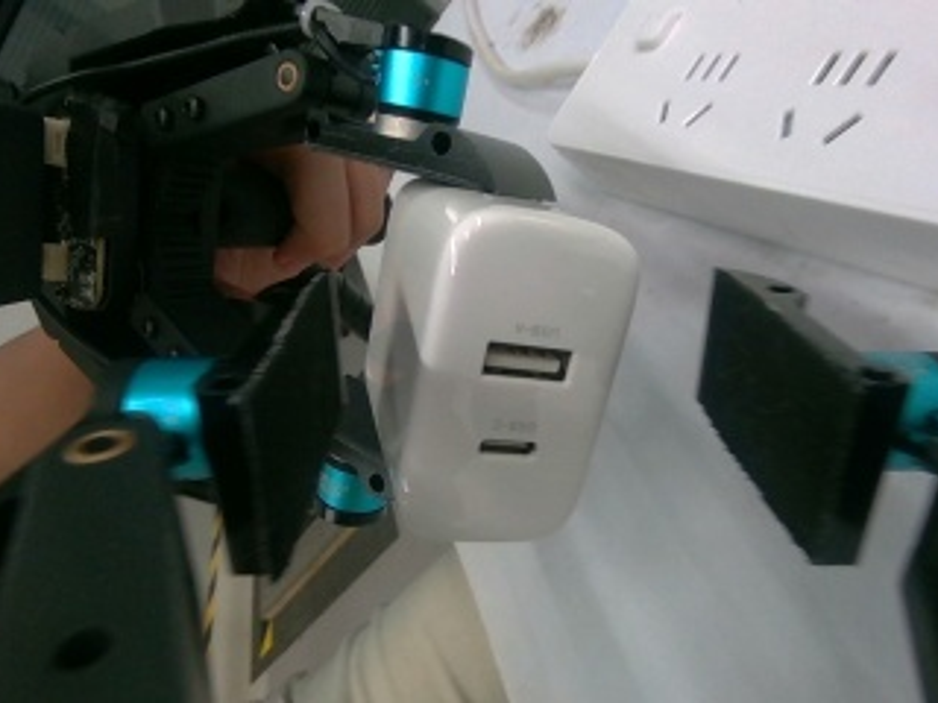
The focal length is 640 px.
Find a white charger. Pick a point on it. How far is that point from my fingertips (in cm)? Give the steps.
Where the fingertips would meet: at (521, 388), depth ~ 11.2 cm
White charger: at (508, 276), depth ~ 8.0 cm
Forward = object depth - fingertip depth = 8.0 - 11.2 = -3.2 cm
Right of the fingertips ~ -0.4 cm
Down from the fingertips ~ -1.6 cm
Distance = sqrt(forward**2 + right**2 + down**2) = sqrt((-3.2)**2 + (-0.4)**2 + (-1.6)**2) = 3.6 cm
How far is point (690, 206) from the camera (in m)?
0.181
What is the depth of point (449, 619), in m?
0.383
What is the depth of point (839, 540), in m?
0.075
